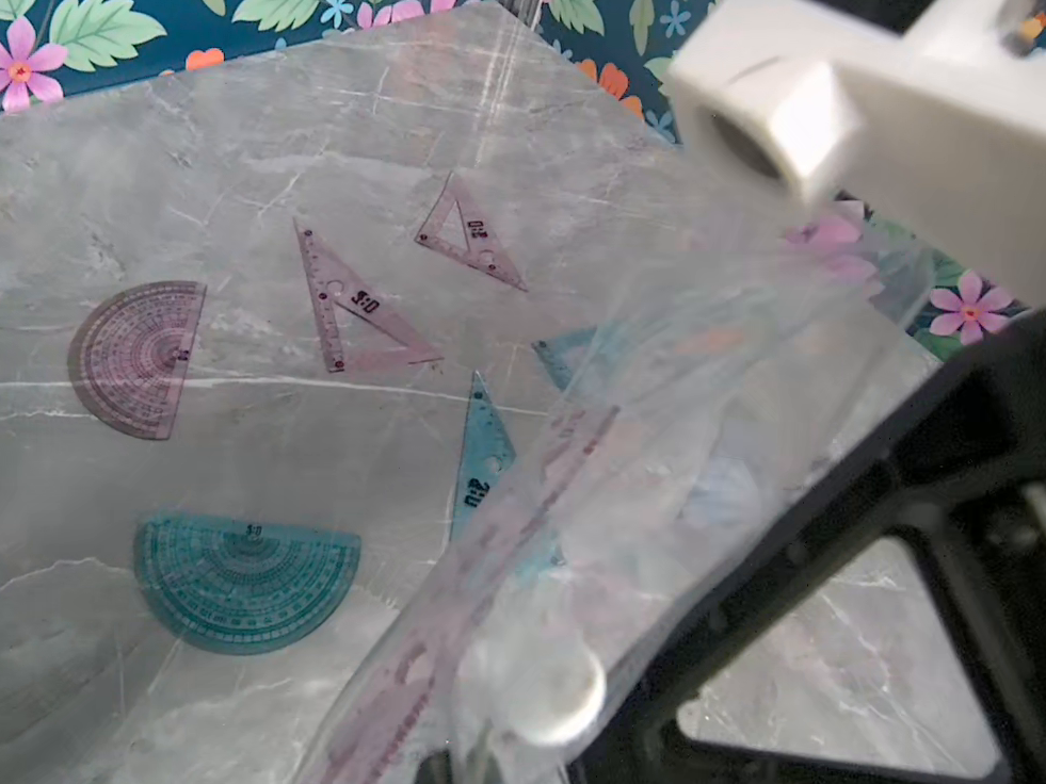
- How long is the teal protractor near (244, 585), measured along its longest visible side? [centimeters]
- roughly 8.8 cm
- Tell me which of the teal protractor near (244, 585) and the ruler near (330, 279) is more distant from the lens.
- the ruler
